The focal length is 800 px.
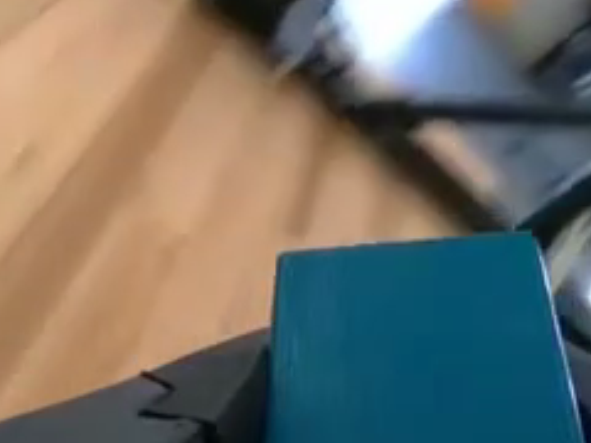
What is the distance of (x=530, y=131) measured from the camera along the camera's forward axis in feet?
2.456

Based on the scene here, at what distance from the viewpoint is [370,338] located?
0.092 m

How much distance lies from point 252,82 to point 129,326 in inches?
12.77

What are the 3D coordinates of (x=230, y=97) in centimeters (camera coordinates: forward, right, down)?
(65.2, -5.2, -10.1)

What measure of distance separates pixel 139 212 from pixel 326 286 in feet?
1.318

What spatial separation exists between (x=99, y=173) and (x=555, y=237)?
0.483 m

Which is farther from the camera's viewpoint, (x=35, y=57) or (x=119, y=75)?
(x=119, y=75)

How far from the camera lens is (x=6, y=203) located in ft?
1.378

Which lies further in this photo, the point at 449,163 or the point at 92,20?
the point at 449,163

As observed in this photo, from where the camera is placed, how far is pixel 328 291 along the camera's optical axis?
3.83 inches

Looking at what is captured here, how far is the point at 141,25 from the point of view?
621mm

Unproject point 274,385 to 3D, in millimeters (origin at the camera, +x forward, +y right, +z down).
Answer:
(89, -2, 18)

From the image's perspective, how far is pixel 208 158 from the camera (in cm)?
57.5

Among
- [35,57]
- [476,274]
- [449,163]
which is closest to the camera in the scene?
[476,274]

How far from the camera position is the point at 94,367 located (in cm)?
39.5

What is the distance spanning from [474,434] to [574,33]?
4590 mm

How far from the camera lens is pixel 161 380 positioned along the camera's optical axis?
9.0 cm

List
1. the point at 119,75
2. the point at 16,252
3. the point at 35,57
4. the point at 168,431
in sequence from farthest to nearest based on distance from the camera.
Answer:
the point at 119,75
the point at 35,57
the point at 16,252
the point at 168,431

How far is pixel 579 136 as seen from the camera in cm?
75.1

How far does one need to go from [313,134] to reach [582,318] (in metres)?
0.369

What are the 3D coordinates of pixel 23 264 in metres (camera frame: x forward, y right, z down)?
(0.403, -0.136, 0.022)
